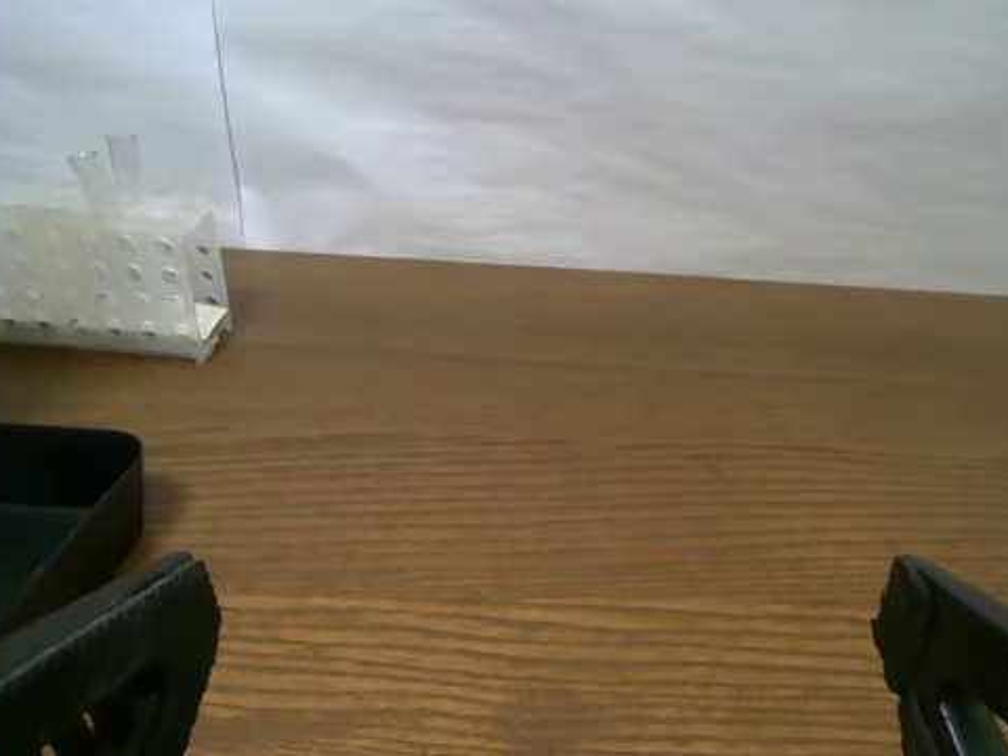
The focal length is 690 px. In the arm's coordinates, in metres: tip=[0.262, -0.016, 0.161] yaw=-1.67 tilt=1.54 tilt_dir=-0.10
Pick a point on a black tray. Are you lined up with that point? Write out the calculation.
Black tray: pixel (9, 500)
Spot straight below the gripper: below the image
Error right in the image ~ -0.254 m
Error up in the image ~ 0.187 m
Image right, in the arm's axes = (cos(yaw), sin(yaw)) = (cos(-1.67), sin(-1.67)) = (-0.099, -0.995)
Image up, in the arm's axes = (-sin(yaw), cos(yaw)) = (0.995, -0.099)
Move = error right * image right + error up * image up = -0.254 * (-0.099, -0.995) + 0.187 * (0.995, -0.099) = (0.211, 0.234) m
New position = tip + move = (0.262, -0.016) + (0.211, 0.234) = (0.473, 0.218) m
Length of the move = sqrt(0.211**2 + 0.234**2) = 0.315 m
Lined up (within 0.02 m)? 0.315 >= 0.02, so no
